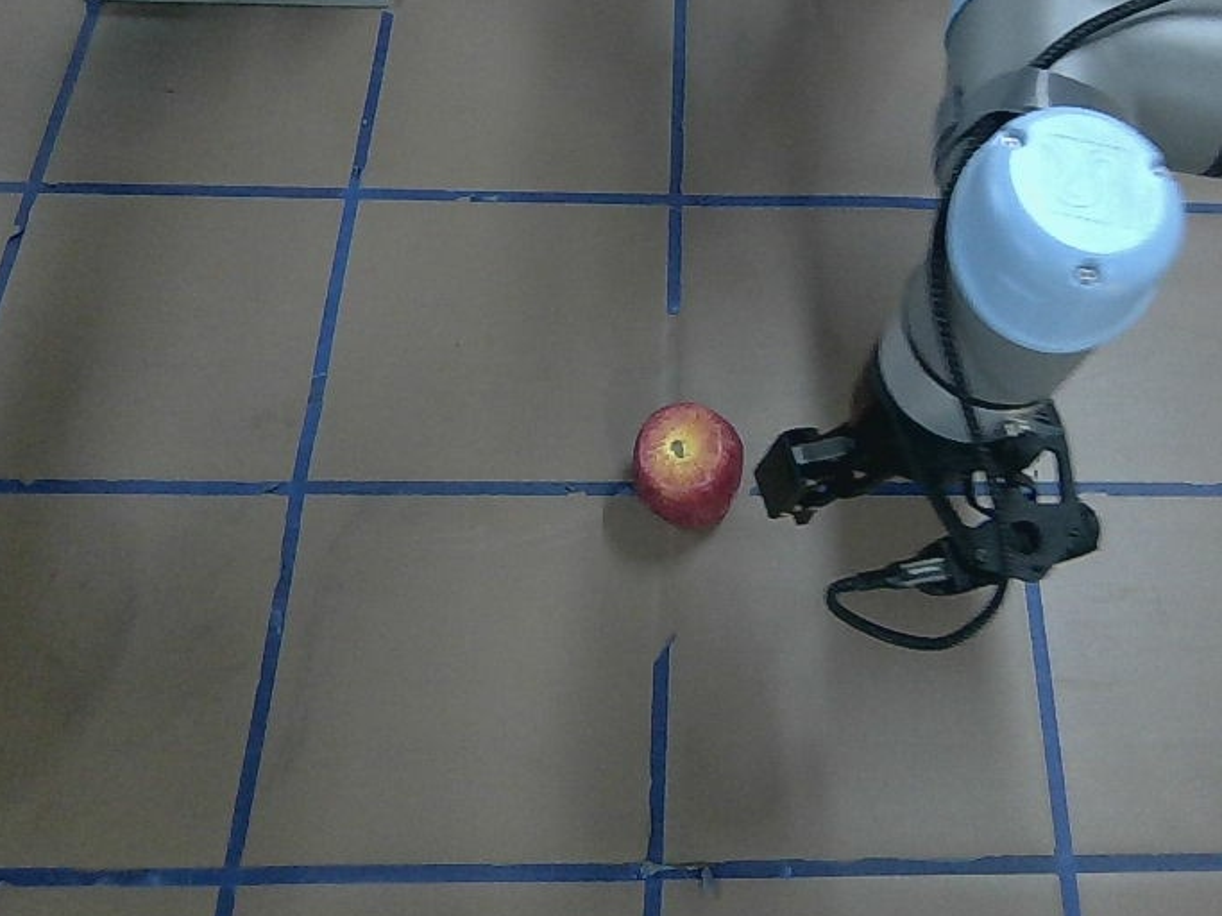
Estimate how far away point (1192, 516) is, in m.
0.864
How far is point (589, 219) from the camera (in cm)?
95.9
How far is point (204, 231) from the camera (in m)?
0.939
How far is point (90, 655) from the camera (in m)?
0.781
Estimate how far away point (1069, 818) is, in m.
0.762
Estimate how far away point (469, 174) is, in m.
0.979
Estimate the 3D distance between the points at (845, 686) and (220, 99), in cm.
66.6
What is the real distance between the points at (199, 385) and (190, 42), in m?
0.328
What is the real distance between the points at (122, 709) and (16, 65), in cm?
54.5
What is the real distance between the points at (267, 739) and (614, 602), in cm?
22.4
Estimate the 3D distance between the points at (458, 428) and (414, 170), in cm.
23.0
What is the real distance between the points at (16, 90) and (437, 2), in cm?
33.6
